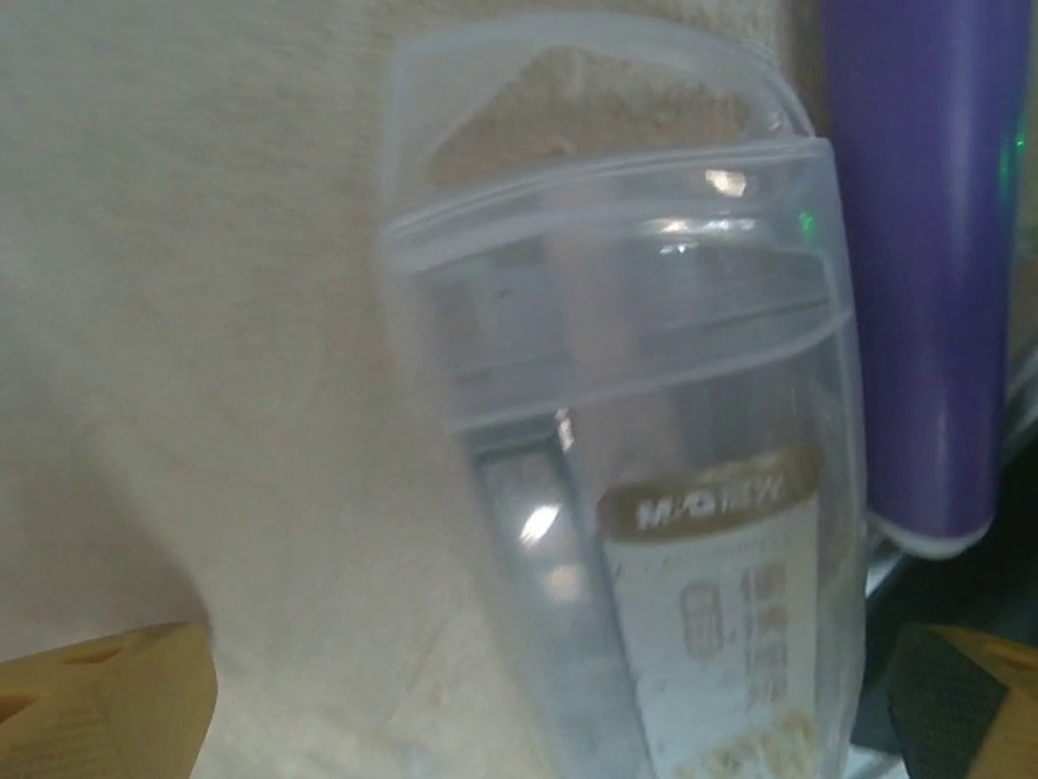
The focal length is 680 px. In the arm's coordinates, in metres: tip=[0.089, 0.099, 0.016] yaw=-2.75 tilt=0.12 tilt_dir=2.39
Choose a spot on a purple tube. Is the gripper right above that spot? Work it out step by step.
Purple tube: at (926, 260)
Going straight down, the gripper lands at: (554, 657)
Error right in the image ~ 0.034 m
Error up in the image ~ 0.057 m
Image right, in the arm's axes = (cos(yaw), sin(yaw)) = (cos(-2.75), sin(-2.75)) = (-0.924, -0.382)
Image up, in the arm's axes = (-sin(yaw), cos(yaw)) = (0.382, -0.924)
Move = error right * image right + error up * image up = 0.034 * (-0.924, -0.382) + 0.057 * (0.382, -0.924) = (-0.010, -0.066) m
Target = tip + move = (0.089, 0.099) + (-0.010, -0.066) = (0.079, 0.033) m
Length of the move = sqrt((-0.010)**2 + (-0.066)**2) = 0.067 m
Lined up (within 0.02 m)? 0.067 >= 0.02, so no
